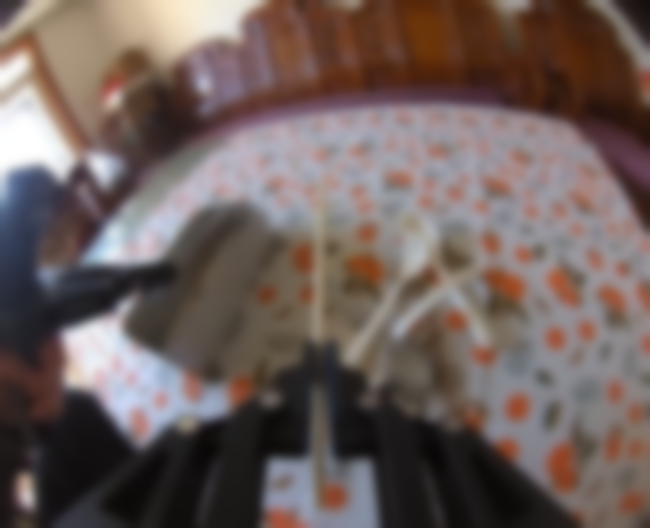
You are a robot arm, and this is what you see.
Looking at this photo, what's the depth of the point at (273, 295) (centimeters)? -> About 28.0 cm.
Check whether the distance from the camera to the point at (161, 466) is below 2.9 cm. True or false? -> False.
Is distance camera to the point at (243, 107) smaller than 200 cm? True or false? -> True.
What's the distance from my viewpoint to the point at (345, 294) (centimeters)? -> It's about 25.2 cm away.
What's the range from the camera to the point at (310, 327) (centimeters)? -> Roughly 24.2 cm.
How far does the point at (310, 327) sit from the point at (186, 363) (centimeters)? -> About 12.3 cm apart.
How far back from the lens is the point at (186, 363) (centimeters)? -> I'd estimate 21.5 cm.
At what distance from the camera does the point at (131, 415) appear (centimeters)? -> 21.9 cm.
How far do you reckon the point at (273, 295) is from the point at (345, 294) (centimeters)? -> Somewhere around 7.9 cm.
